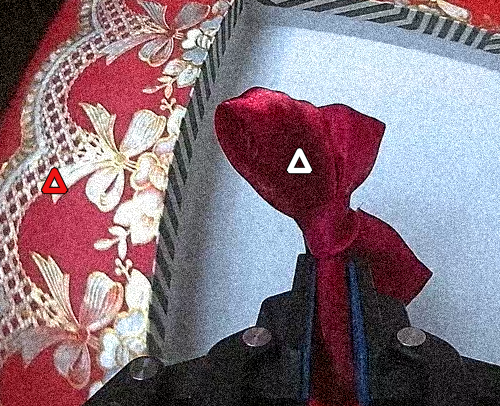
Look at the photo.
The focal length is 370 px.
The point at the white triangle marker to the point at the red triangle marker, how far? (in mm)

176 millimeters

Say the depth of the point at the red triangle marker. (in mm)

213 millimeters

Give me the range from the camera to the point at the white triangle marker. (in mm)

111 millimeters

